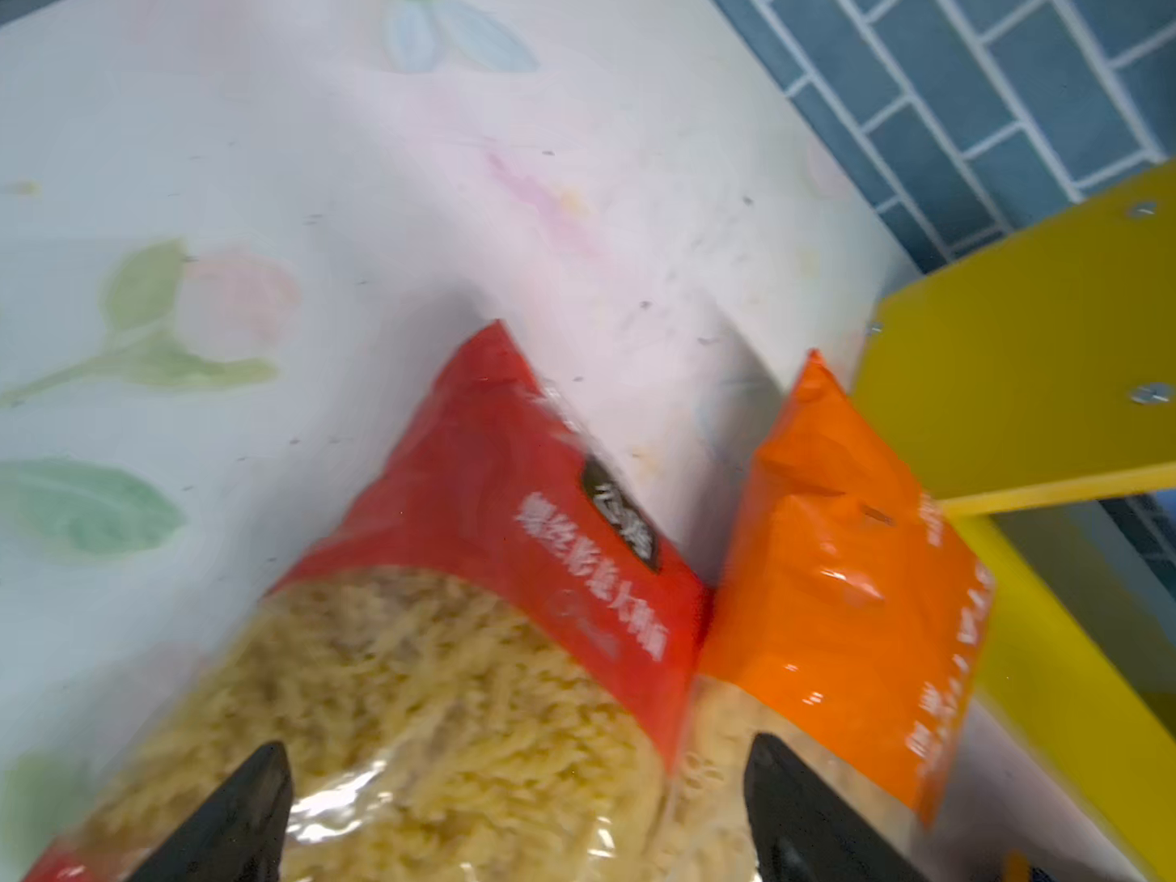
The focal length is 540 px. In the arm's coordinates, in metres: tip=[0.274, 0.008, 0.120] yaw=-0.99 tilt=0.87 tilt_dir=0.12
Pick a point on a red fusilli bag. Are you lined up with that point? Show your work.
Red fusilli bag: at (473, 673)
Spot straight below the gripper: (397, 710)
Gap right in the picture: about 0.022 m
Gap up in the picture: about 0.007 m
Picture right, in the arm's axes = (cos(yaw), sin(yaw)) = (cos(-0.99), sin(-0.99)) = (0.549, -0.836)
Picture up, in the arm's axes = (-sin(yaw), cos(yaw)) = (0.836, 0.549)
Move = gap right * picture right + gap up * picture up = 0.022 * (0.549, -0.836) + 0.007 * (0.836, 0.549) = (0.018, -0.015) m
New position = tip + move = (0.274, 0.008) + (0.018, -0.015) = (0.292, -0.007) m
Distance to move = sqrt(0.018^2 + (-0.015)^2) = 0.023 m
Lined up (within 0.02 m)? 0.023 >= 0.02, so no
